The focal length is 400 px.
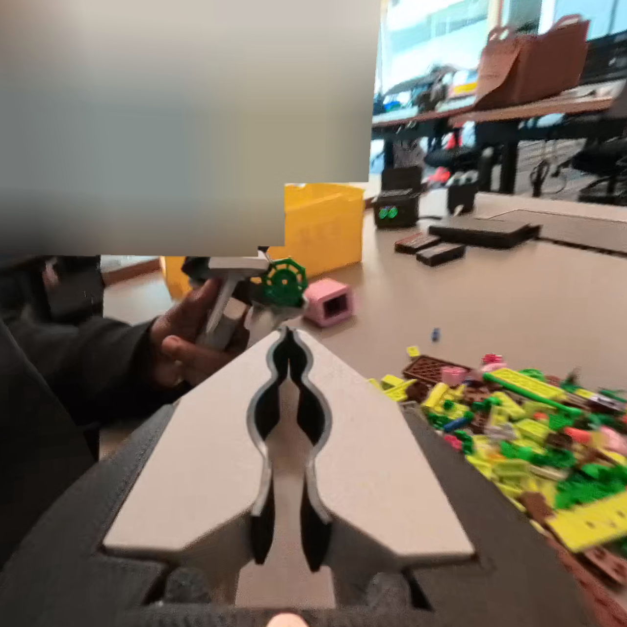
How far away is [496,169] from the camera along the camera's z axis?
3192 mm

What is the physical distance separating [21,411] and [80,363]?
73 millimetres

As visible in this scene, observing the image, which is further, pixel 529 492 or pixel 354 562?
pixel 529 492

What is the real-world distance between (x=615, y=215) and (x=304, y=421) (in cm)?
67.6

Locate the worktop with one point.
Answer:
(532,314)

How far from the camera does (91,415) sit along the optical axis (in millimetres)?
345

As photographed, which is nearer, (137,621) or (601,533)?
(137,621)

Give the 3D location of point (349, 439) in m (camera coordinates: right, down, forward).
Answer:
(0.008, 0.028, 0.083)

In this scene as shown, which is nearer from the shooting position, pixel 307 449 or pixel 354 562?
pixel 354 562

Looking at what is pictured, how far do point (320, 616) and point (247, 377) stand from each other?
0.06 metres

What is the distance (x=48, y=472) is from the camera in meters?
0.26

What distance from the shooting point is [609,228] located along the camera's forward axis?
57.2 cm

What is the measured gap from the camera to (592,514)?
0.623 ft

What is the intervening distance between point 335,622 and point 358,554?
0.059 ft

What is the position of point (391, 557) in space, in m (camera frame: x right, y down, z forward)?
(0.012, 0.039, 0.059)

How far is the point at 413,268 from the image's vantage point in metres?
0.56

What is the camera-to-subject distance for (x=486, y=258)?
0.55 metres

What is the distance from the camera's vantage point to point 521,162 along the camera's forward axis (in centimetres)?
429.5
